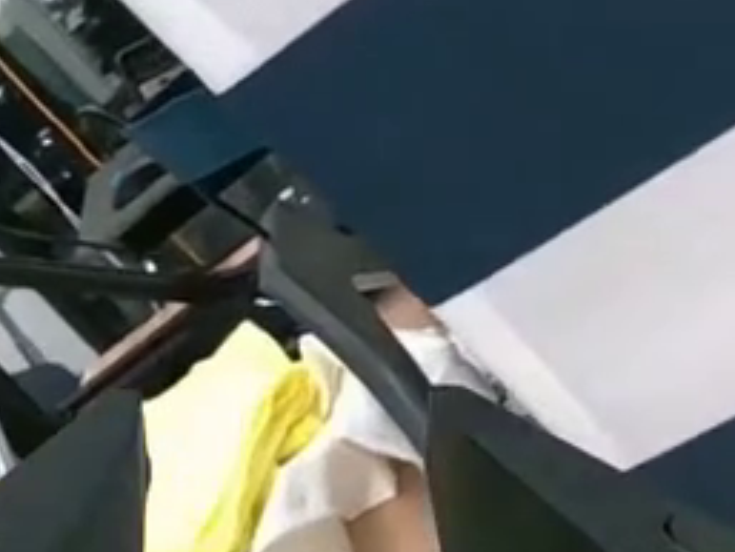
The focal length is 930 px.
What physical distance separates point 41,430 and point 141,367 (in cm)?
11.1

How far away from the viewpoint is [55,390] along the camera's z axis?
0.912m

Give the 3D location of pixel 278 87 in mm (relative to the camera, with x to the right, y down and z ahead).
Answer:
(-17, -36, 176)

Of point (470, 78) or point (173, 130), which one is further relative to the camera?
point (173, 130)

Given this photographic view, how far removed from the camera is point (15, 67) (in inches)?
141.97

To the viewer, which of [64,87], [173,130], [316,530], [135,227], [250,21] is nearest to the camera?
[250,21]

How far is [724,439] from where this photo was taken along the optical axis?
9.21 inches

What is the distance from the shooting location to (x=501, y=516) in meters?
0.087

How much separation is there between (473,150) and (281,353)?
364mm

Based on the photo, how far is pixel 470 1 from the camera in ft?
0.557

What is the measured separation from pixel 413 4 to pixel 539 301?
73mm

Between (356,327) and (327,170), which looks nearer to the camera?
(327,170)

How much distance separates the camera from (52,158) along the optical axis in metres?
3.726

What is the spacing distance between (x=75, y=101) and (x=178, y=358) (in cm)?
314.2

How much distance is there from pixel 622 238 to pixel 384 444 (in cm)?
24.3

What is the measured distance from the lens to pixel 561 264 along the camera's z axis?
20.4cm

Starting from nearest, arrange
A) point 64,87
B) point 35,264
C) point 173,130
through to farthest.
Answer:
point 173,130 < point 35,264 < point 64,87

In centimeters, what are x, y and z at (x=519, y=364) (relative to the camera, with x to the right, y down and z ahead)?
(3.3, 2.0, 21.8)

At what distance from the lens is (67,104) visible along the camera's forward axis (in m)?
3.681

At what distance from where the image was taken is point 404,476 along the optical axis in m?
0.453

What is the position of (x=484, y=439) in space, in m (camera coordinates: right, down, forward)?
(0.011, 0.016, 0.093)

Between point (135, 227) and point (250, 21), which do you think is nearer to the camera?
point (250, 21)

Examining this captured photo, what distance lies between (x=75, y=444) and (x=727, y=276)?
6.38 inches
